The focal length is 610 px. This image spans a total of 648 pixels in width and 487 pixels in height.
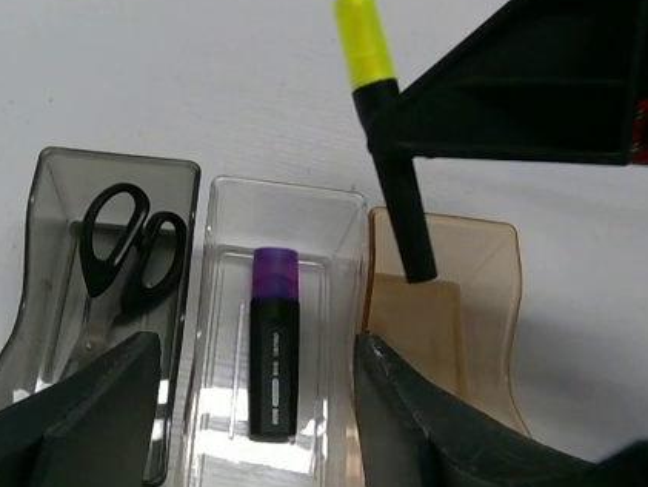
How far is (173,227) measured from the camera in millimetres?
337

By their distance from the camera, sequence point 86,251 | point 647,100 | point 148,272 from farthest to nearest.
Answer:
point 148,272
point 86,251
point 647,100

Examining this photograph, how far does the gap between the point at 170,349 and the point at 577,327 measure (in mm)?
248

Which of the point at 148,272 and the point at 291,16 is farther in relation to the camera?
the point at 291,16

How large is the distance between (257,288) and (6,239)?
0.486 ft

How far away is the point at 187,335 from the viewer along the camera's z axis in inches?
12.97

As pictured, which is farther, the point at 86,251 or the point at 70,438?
the point at 86,251

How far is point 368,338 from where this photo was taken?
136 millimetres

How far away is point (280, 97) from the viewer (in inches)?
16.77

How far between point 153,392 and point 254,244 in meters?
0.229

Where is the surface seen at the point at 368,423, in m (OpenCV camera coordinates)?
(0.009, 0.036, 0.121)

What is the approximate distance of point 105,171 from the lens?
30.4 centimetres

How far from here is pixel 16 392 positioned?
0.861 ft

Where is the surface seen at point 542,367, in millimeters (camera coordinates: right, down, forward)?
(129, 74, 364)

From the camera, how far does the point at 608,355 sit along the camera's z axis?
1.238 feet

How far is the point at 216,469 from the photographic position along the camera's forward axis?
298 mm

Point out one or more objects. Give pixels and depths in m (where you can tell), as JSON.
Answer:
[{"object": "clear box", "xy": [257, 481]}, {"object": "black-handled scissors", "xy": [126, 250], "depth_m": 0.308}, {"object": "smoky dark box", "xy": [51, 181], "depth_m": 0.294}, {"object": "purple-capped marker", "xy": [274, 342], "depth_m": 0.318}, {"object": "amber-tan box", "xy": [490, 267], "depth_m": 0.351}]

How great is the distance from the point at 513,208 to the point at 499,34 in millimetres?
236
